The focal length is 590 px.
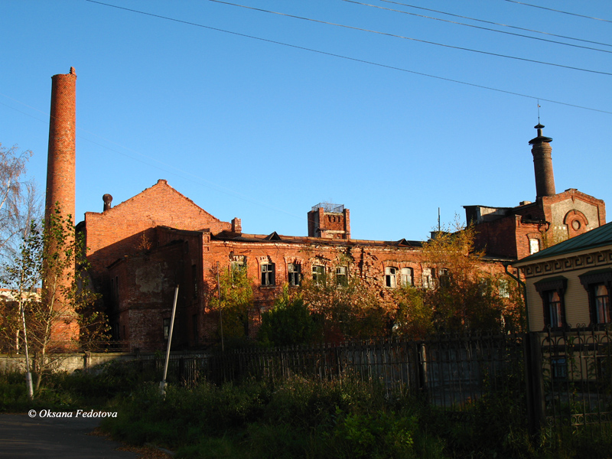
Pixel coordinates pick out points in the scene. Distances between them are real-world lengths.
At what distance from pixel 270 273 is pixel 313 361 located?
21.6 metres

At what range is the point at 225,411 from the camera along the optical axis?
486 inches

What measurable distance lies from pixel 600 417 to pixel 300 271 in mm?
26718

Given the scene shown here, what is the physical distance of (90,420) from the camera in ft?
55.6

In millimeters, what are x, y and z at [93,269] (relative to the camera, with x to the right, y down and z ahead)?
(-14241, 2694, 39500)

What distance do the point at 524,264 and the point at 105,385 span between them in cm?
1713

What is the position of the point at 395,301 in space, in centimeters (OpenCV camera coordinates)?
(544, 437, 3597)

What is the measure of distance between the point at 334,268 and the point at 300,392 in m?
24.6

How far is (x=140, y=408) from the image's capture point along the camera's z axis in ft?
50.5

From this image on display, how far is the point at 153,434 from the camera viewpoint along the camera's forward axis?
12.7 meters

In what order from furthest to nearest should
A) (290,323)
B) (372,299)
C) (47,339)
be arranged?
(372,299), (290,323), (47,339)

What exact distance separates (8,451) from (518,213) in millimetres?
41949

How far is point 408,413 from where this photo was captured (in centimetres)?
981

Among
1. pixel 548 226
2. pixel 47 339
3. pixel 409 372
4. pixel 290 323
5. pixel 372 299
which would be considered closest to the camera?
pixel 409 372

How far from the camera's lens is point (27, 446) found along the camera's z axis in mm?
12039

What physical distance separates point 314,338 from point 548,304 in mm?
10749

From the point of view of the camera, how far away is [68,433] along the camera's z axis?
14.4 meters

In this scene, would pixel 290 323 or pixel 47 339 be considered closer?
pixel 47 339

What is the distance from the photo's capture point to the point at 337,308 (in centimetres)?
3134

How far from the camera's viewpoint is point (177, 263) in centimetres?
3581

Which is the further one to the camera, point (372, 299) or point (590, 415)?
point (372, 299)

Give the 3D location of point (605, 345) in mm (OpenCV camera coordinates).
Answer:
(4717, 1825, 9273)

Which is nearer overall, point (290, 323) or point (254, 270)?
point (290, 323)
